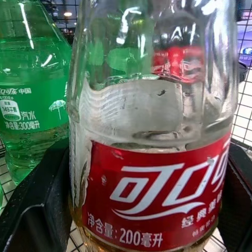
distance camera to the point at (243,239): 0.063 m
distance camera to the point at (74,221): 0.069 m
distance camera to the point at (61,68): 0.116 m
